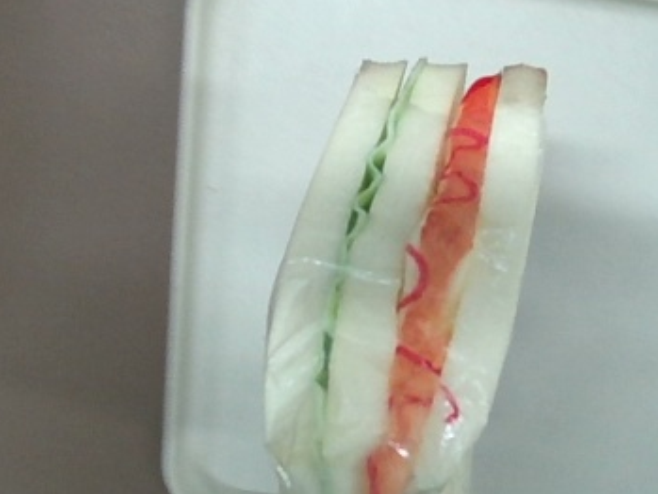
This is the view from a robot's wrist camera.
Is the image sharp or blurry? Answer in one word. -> Blurry
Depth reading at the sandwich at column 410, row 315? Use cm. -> 13.6
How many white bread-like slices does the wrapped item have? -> Three slices
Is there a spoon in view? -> No, there's no spoon.
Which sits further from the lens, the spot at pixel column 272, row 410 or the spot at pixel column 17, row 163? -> spot at pixel column 17, row 163
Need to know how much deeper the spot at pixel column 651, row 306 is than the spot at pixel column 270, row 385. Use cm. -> 16.7
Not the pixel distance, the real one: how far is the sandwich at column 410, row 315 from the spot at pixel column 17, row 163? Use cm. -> 25.2
